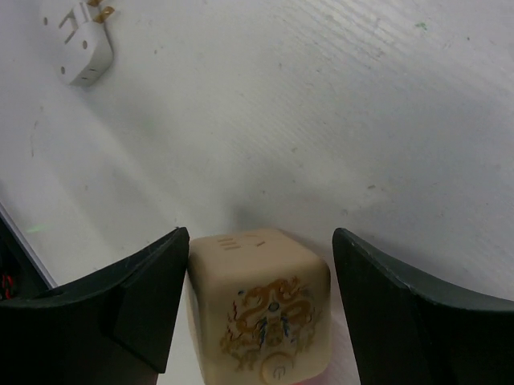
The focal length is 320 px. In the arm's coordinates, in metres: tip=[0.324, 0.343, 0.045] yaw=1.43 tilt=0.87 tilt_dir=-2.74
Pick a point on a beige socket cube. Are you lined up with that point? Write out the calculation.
Beige socket cube: at (259, 288)
Going straight down, the gripper lands at: (260, 235)
Error right in the picture ≈ 0.019 m
Error up in the picture ≈ -0.010 m
Picture right, in the arm's axes = (cos(yaw), sin(yaw)) = (cos(1.43), sin(1.43)) = (0.140, 0.990)
Picture up, in the arm's axes = (-sin(yaw), cos(yaw)) = (-0.990, 0.140)
Move = error right × picture right + error up × picture up = 0.019 × (0.140, 0.990) + (-0.010) × (-0.990, 0.140) = (0.013, 0.017) m
New position = tip + move = (0.324, 0.343) + (0.013, 0.017) = (0.337, 0.360) m
Distance to move = √(0.013² + 0.017²) = 0.021 m
Lined up (within 0.02 m)? 0.021 ≥ 0.02, so no
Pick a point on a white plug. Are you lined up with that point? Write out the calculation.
White plug: at (72, 23)
Going straight down, the gripper lands at: (260, 235)
Error right in the picture ≈ -0.164 m
Error up in the picture ≈ 0.127 m
Picture right, in the arm's axes = (cos(yaw), sin(yaw)) = (cos(1.43), sin(1.43)) = (0.140, 0.990)
Picture up, in the arm's axes = (-sin(yaw), cos(yaw)) = (-0.990, 0.140)
Move = error right × picture right + error up × picture up = -0.164 × (0.140, 0.990) + 0.127 × (-0.990, 0.140) = (-0.149, -0.145) m
New position = tip + move = (0.324, 0.343) + (-0.149, -0.145) = (0.175, 0.198) m
Distance to move = √((-0.149)² + (-0.145)²) = 0.208 m
Lined up (within 0.02 m)? 0.208 ≥ 0.02, so no
